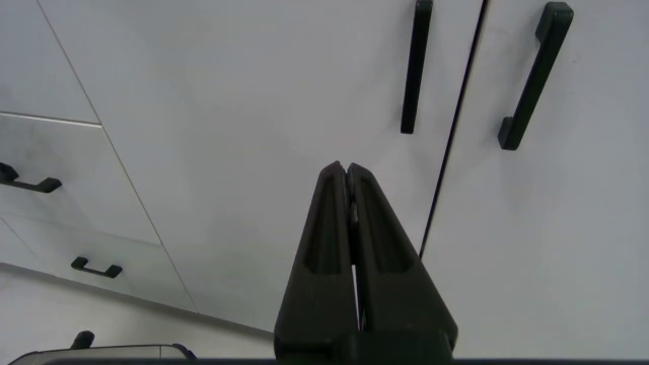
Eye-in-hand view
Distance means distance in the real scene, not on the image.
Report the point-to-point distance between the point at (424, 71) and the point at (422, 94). About 1.9 centimeters.
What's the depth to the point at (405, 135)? About 28.6 centimeters.
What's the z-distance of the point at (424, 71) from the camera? About 24.6 centimeters.
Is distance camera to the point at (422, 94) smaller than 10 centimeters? No.
